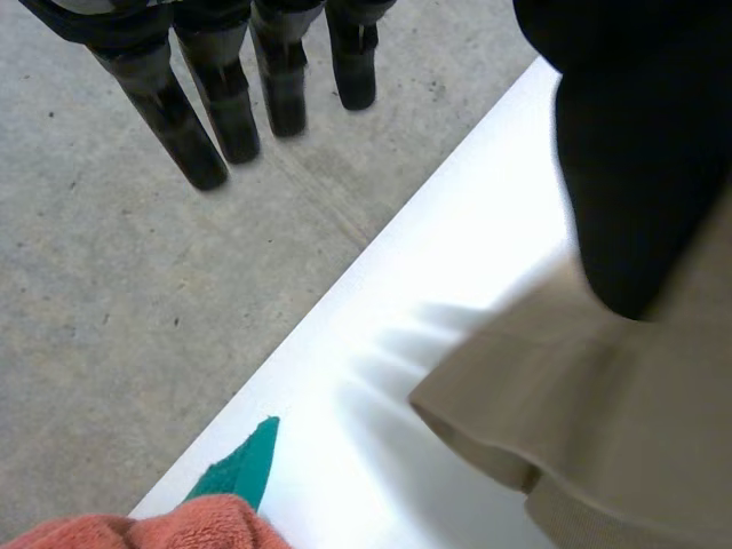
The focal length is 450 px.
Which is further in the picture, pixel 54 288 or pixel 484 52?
pixel 484 52

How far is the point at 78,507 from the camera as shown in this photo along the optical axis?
17.47 inches

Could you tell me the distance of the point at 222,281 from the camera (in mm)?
492

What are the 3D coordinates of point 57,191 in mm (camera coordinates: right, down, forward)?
(-303, -85, 436)

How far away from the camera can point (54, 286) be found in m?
0.438

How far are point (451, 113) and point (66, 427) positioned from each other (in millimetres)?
566

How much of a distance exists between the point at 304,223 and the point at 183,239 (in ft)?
0.436

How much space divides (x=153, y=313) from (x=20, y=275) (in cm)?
12.4

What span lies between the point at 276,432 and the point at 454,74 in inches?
19.57

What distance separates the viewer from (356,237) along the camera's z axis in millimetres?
545

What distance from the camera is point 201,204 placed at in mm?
482

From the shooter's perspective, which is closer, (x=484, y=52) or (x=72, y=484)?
(x=72, y=484)

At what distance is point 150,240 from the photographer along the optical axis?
466 mm

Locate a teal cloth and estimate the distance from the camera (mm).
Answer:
(239, 469), 280 mm

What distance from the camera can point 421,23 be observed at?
1.847 feet

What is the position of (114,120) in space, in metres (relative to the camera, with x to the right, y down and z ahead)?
(-0.254, -0.159, 0.449)

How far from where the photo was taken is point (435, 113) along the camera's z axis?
22.72 inches
